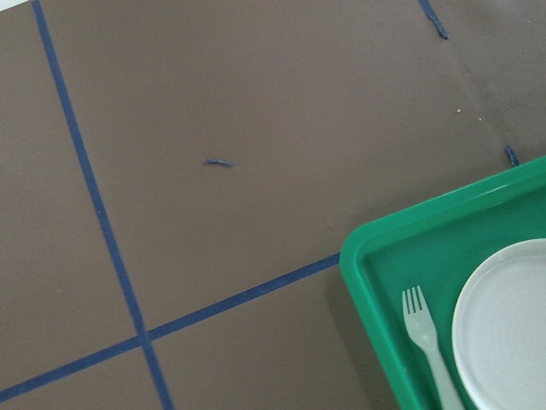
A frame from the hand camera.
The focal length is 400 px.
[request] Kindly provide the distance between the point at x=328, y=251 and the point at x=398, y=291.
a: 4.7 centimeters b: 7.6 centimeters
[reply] b
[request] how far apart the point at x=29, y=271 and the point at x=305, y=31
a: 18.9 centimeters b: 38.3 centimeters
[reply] b
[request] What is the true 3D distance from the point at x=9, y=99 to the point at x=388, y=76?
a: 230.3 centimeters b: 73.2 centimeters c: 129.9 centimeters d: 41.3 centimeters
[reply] d
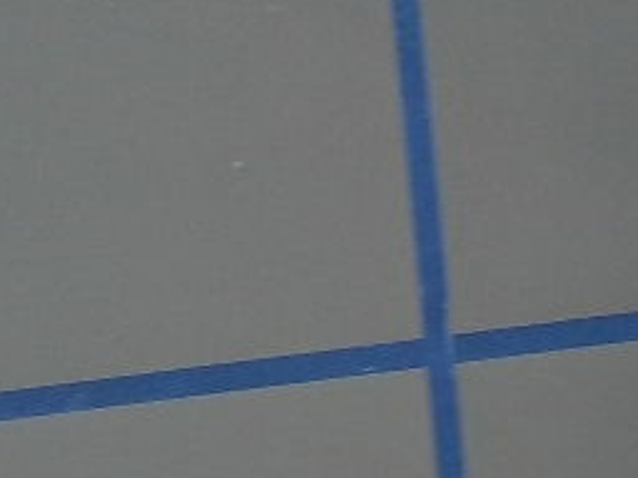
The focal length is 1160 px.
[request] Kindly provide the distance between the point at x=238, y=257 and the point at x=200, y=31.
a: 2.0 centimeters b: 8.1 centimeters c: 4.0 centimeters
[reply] b
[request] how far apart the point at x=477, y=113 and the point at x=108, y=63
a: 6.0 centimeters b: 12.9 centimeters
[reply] b
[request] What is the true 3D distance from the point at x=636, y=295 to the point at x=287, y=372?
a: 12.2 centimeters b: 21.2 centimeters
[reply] a
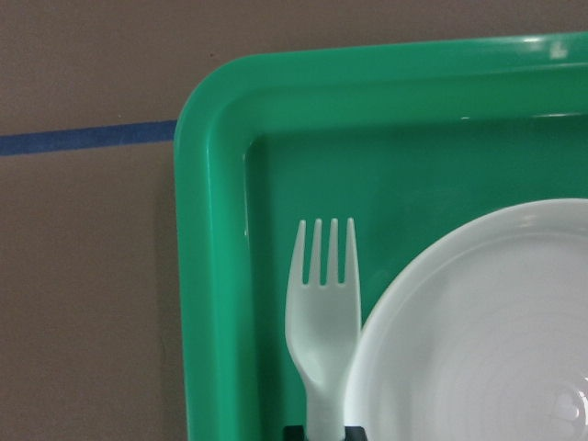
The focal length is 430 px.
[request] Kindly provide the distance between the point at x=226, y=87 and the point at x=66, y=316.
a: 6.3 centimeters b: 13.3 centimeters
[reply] b
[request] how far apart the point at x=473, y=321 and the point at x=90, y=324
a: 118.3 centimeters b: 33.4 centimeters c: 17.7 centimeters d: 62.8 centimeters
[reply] c
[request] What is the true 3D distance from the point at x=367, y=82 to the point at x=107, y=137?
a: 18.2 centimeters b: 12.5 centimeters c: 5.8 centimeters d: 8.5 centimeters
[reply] b
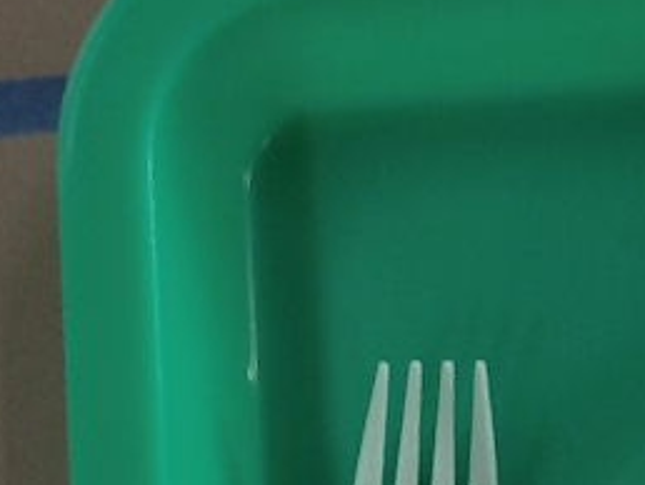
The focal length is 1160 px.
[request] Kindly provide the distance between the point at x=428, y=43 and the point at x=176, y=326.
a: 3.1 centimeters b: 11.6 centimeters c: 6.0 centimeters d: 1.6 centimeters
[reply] c
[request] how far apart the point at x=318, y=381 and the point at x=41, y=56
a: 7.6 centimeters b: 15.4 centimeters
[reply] a
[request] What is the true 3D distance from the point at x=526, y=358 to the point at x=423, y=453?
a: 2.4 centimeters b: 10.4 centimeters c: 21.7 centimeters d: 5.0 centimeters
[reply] a
